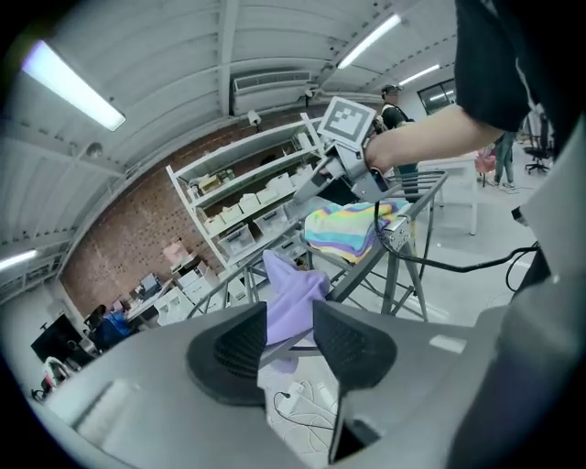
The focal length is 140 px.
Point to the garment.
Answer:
(290,299)

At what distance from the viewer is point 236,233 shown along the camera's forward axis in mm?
1574

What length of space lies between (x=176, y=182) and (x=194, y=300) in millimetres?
1578

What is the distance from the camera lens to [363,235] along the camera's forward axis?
0.31 meters

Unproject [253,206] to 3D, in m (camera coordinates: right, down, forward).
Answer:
(-0.489, -0.363, 1.683)

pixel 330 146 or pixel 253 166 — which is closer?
pixel 330 146

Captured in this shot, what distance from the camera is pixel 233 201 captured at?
2.11 meters

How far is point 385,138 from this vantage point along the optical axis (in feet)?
0.51

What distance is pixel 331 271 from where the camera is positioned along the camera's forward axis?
157.2cm

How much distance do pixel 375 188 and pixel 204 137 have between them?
2.73 m

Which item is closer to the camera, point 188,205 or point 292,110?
point 188,205

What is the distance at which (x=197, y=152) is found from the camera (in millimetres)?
1795

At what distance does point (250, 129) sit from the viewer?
203.0 cm

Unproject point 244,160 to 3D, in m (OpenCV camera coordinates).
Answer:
(-0.795, -1.235, 2.061)

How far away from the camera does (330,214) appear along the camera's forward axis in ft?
1.58

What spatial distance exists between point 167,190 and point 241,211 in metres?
1.43

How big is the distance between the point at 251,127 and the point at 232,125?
0.34 metres

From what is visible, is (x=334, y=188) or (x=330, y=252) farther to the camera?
(x=330, y=252)
